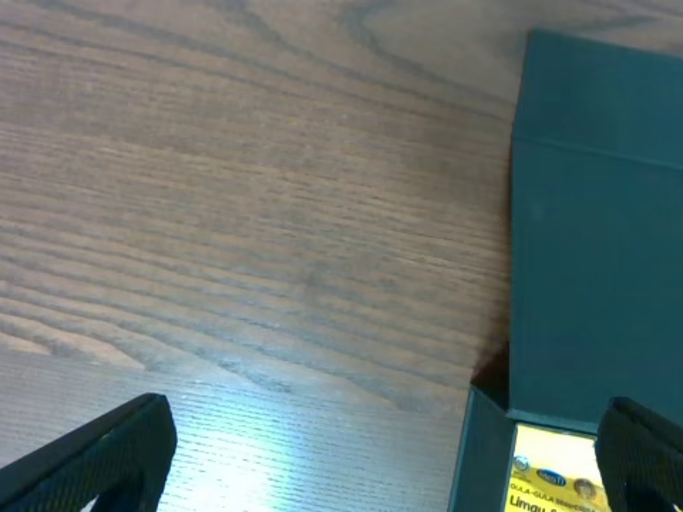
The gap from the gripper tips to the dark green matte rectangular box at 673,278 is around 24.2 cm.
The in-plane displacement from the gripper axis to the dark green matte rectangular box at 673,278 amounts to 16.9 cm right and 5.6 cm down.
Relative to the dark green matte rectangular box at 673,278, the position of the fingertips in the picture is lower.
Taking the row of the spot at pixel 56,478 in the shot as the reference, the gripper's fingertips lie above it.
